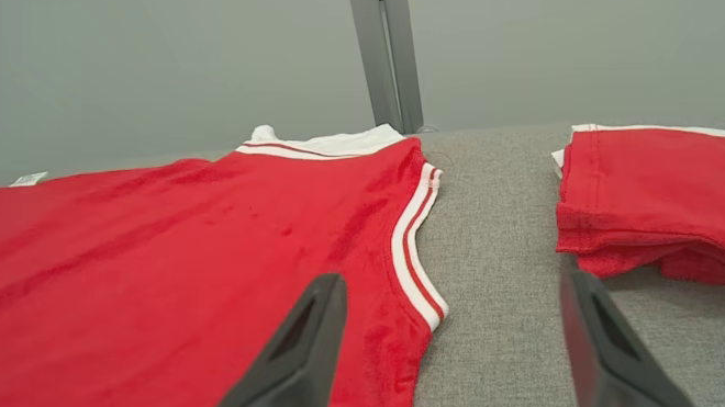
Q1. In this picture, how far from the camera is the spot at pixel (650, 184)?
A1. 270 mm

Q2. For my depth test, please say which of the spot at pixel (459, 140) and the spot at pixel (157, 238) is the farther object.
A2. the spot at pixel (459, 140)

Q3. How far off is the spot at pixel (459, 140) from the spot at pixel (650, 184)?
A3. 190 mm

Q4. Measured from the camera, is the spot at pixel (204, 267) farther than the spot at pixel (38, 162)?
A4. no

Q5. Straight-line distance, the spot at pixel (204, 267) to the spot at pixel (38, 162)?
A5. 687 mm

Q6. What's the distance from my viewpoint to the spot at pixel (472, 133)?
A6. 457 mm

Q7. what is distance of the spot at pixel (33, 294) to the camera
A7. 336 mm

